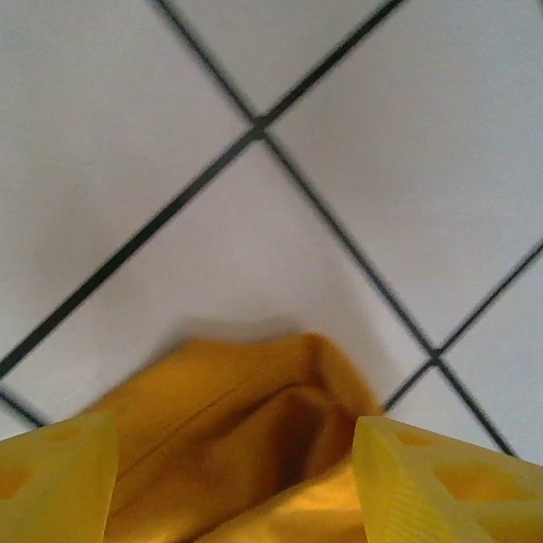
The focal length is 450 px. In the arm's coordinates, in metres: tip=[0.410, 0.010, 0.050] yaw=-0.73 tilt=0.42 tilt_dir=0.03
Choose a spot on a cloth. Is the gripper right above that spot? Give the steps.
Cloth: at (236, 432)
Spot straight below the gripper: (196, 375)
Gap right in the image ≈ 0.010 m
Gap up in the image ≈ -0.018 m
Image right, in the arm's axes = (cos(yaw), sin(yaw)) = (cos(-0.73), sin(-0.73)) = (0.745, -0.667)
Image up, in the arm's axes = (-sin(yaw), cos(yaw)) = (0.667, 0.745)
Move = gap right × image right + gap up × image up = 0.010 × (0.745, -0.667) + (-0.018) × (0.667, 0.745) = (-0.005, -0.020) m
New position = tip + move = (0.410, 0.010) + (-0.005, -0.020) = (0.405, -0.010) m
Length of the move = √((-0.005)² + (-0.020)²) = 0.021 m
Lined up (within 0.02 m)? 0.021 ≥ 0.02, so no
